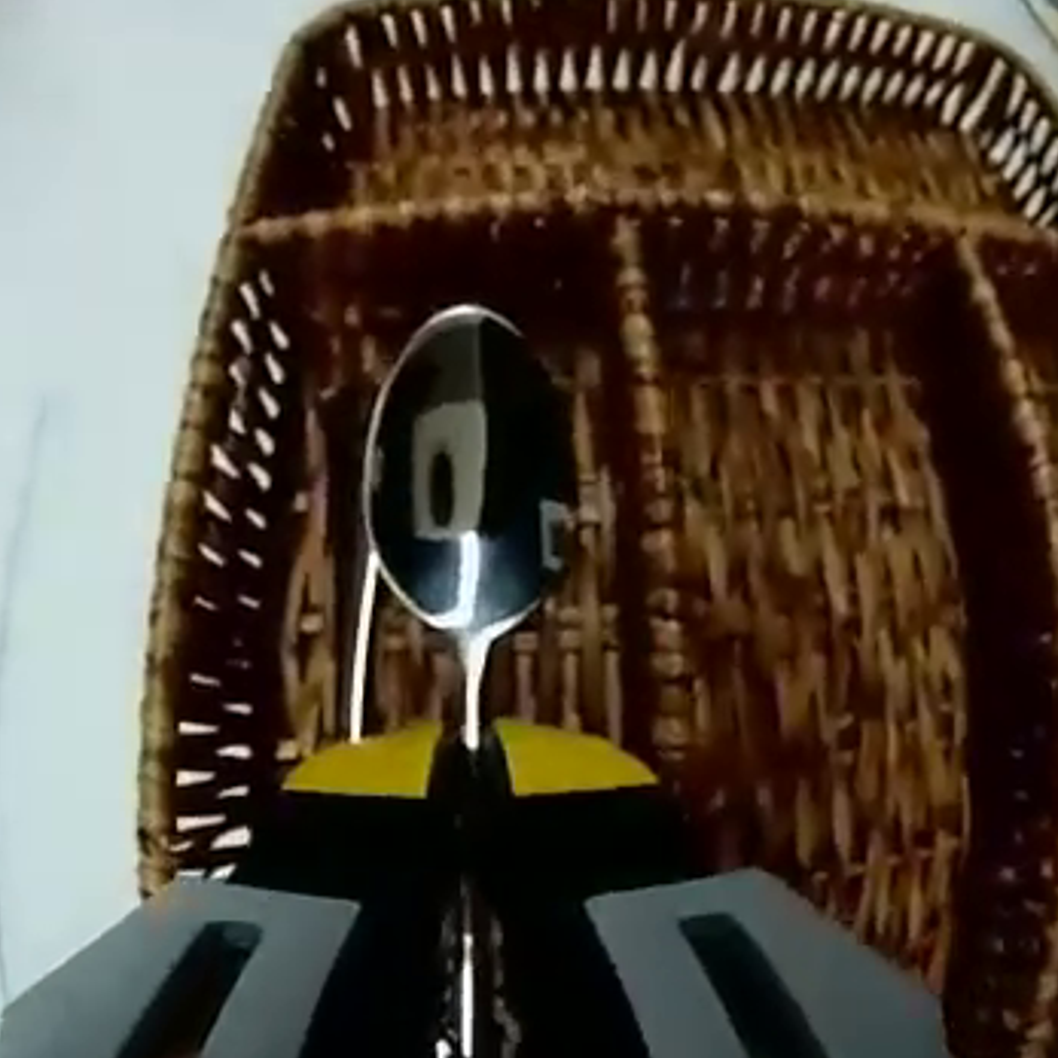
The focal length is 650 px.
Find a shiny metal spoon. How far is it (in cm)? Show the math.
Position in the image: (468, 471)
Edges: (366, 515), (566, 537)
Size in pixels = sqrt((566 - 366)^2 + (537 - 515)^2) = 201 px
True size: about 4.1 cm
Depth = focal length * true size / size in pixels = 650 * 4.1 / 201 = 13.3 cm
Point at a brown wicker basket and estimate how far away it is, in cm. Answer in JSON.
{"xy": [907, 602], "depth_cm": 11.7}
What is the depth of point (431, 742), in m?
0.10
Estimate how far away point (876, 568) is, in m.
0.12
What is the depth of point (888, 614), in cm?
11.7
